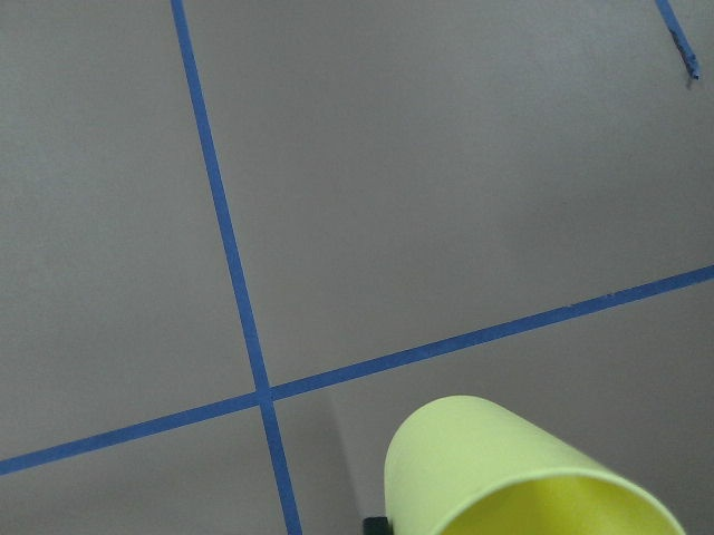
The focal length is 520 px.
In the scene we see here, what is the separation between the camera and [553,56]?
1.404 feet

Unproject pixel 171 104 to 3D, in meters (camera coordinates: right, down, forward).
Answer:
(-0.154, -0.138, 0.430)

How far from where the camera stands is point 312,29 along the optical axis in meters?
0.44

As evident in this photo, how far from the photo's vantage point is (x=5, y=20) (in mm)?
453

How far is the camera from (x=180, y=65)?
43.7 cm

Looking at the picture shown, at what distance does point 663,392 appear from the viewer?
0.37 meters

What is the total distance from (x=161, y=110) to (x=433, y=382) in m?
0.31

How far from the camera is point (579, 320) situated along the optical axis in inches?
15.00

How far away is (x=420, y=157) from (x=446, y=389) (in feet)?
0.59

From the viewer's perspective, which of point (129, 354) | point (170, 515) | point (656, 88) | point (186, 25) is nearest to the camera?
point (170, 515)

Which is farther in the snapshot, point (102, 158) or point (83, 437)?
point (102, 158)

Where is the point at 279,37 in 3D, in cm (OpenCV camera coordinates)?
(-6.6, -19.8, 44.0)

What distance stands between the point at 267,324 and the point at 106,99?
236 mm

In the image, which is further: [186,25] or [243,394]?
[186,25]

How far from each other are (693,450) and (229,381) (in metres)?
0.33

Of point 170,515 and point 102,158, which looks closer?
point 170,515

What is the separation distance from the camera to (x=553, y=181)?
405mm

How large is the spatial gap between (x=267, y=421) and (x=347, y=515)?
85 mm

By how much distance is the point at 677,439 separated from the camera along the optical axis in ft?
1.18

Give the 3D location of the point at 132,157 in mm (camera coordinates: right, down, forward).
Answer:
(-183, -92, 421)

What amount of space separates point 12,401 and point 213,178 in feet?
0.73

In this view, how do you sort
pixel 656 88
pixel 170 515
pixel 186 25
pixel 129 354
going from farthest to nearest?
1. pixel 186 25
2. pixel 656 88
3. pixel 129 354
4. pixel 170 515

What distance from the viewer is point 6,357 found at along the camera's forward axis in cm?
38.9
